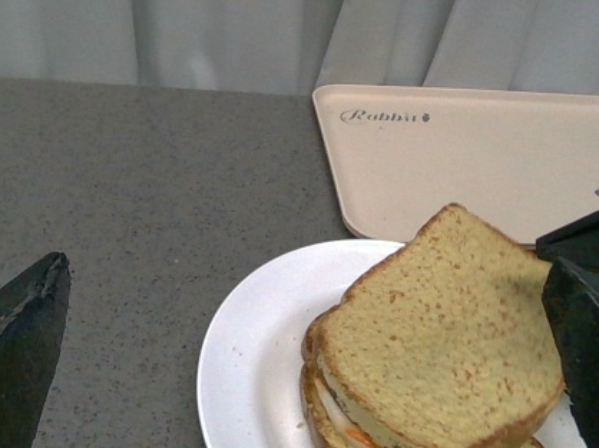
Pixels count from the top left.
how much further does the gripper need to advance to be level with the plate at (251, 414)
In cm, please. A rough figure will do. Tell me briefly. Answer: The approach depth from the fingertips to the plate at (251, 414) is about 12 centimeters.
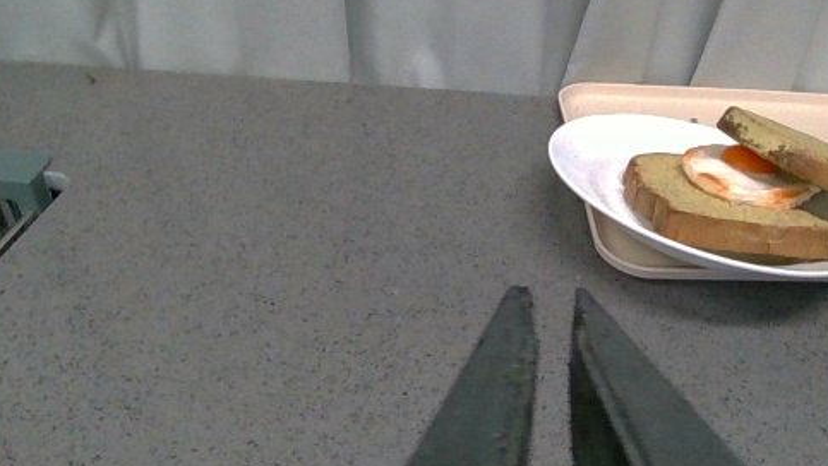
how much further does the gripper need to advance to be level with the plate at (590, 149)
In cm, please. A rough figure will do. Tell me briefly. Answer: The approach depth from the fingertips to the plate at (590, 149) is about 39 centimeters.
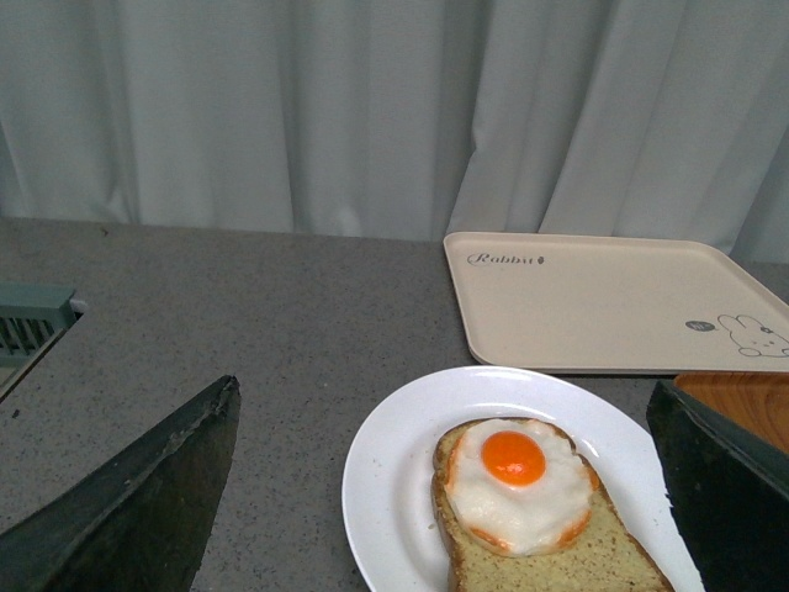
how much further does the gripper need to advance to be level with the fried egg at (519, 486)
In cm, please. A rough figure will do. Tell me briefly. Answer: The approach depth from the fingertips to the fried egg at (519, 486) is about 12 centimeters.
